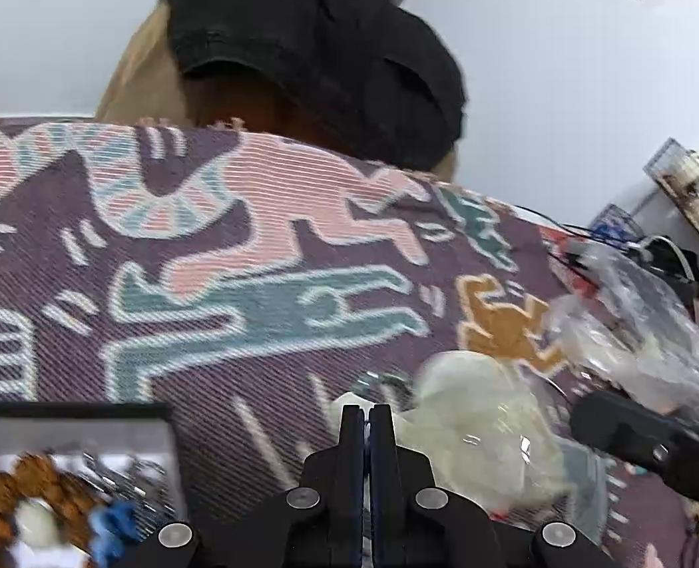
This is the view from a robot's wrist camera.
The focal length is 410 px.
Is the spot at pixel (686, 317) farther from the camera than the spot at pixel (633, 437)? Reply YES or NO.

YES

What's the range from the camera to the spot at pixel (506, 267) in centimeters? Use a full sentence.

The spot at pixel (506, 267) appears at a camera distance of 43.7 centimeters.

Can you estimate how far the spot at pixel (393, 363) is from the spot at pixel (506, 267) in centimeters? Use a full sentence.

The straight-line distance between the spot at pixel (506, 267) and the spot at pixel (393, 363) is 23.7 centimeters.

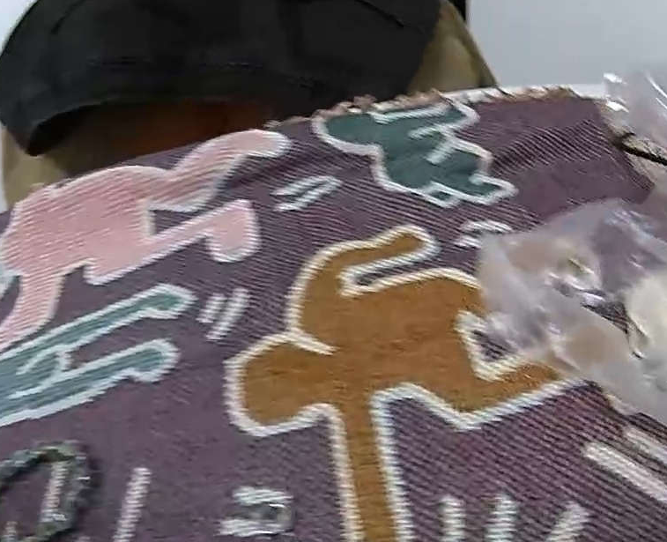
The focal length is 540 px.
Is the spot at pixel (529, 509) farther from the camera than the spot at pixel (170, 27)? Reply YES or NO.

NO

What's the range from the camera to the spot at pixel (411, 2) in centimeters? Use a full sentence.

The spot at pixel (411, 2) appears at a camera distance of 45.6 centimeters.

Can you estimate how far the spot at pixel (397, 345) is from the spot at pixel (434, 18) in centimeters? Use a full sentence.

The straight-line distance between the spot at pixel (434, 18) and the spot at pixel (397, 345) is 36.3 centimeters.

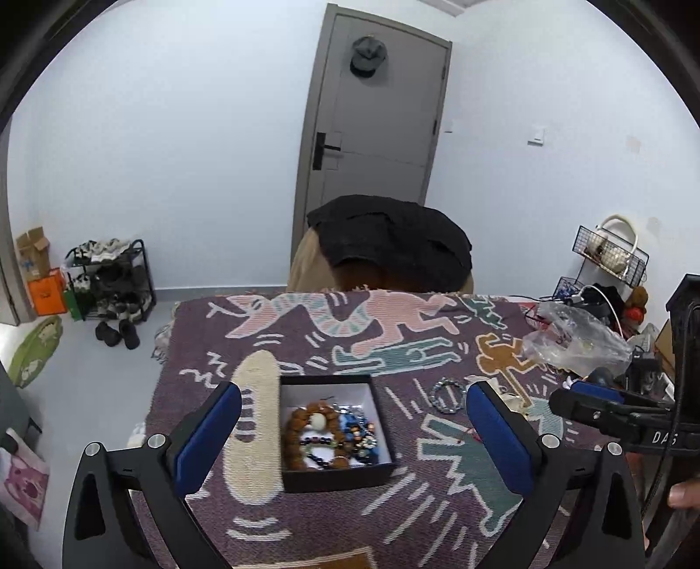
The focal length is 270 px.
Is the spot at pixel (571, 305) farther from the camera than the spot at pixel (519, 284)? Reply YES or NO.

NO

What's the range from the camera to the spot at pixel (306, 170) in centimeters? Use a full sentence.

The spot at pixel (306, 170) appears at a camera distance of 144.2 centimeters.

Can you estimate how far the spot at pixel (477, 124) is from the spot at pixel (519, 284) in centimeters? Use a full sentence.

The straight-line distance between the spot at pixel (519, 284) and the spot at pixel (477, 124) is 92.0 centimeters.

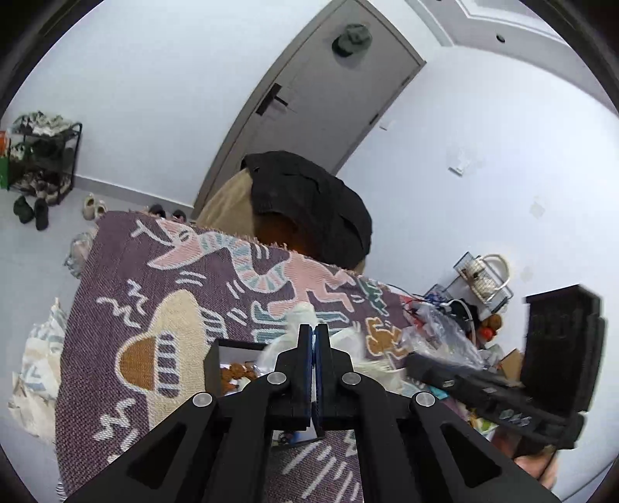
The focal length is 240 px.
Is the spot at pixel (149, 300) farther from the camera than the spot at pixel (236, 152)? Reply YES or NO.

NO

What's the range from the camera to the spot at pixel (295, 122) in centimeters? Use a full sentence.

The spot at pixel (295, 122) appears at a camera distance of 137.2 centimeters.

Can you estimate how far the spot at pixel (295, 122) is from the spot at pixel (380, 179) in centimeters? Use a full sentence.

The straight-line distance between the spot at pixel (380, 179) and the spot at pixel (295, 122) is 68.3 centimeters.

